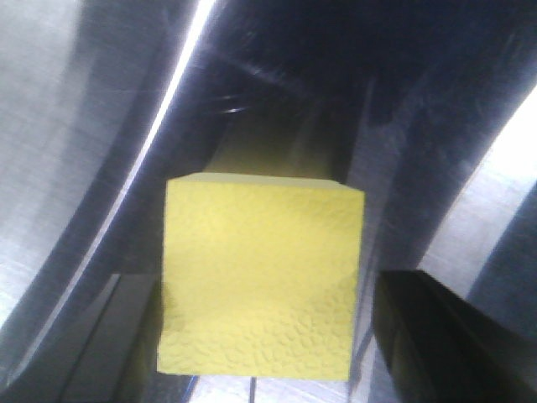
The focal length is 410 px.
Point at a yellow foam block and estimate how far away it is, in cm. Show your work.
Position in the image: (262, 248)
Endpoints: (164, 272), (356, 281)
Size in pixels = sqrt((356 - 164)^2 + (281 - 272)^2) = 192 px
Physical size ≈ 5.2 cm
Distance = focal length * physical size / size in pixels = 410 * 5.2 / 192 = 11.1 cm
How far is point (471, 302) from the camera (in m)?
0.180
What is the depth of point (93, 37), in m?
0.168
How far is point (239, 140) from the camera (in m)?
0.172
